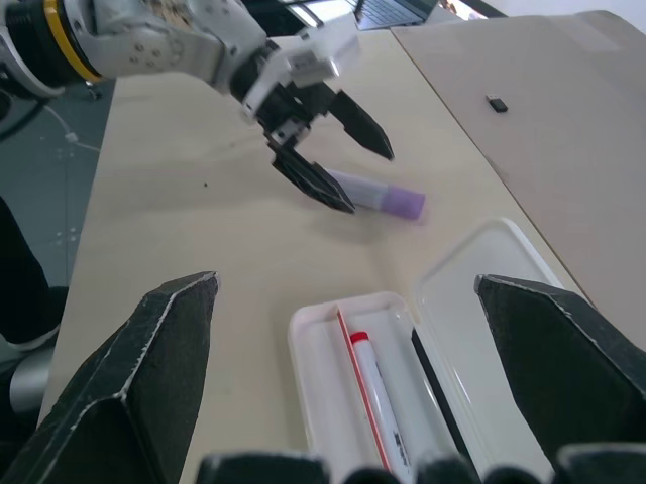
how far apart point column 591, row 222 and point column 574, row 286
(A) 8.4 centimeters
(B) 5.3 centimeters
Answer: A
How far does point column 364, row 209 lie from the point of view of this shot?
(A) 35.9 centimeters
(B) 55.0 centimeters
Answer: A
What's the distance between point column 548, row 176 and point column 44, row 63?
(A) 44.4 centimeters
(B) 79.6 centimeters
(C) 142.6 centimeters
(D) 255.7 centimeters
Answer: A
How far is point column 574, row 286 from where the picture was taken?
(A) 21.1 centimeters
(B) 31.2 centimeters
Answer: B
Who's closer to the camera, point column 44, row 63 or point column 548, row 176?
(A) point column 44, row 63
(B) point column 548, row 176
Answer: A
what's the real distance point column 282, row 388 to point column 553, row 222
(A) 69.1 centimeters
(B) 27.9 centimeters
(C) 43.9 centimeters
(D) 108.8 centimeters
Answer: B
In terms of depth, which comes first from the camera: point column 282, row 388 or point column 591, row 222?
(A) point column 591, row 222
(B) point column 282, row 388
Answer: B
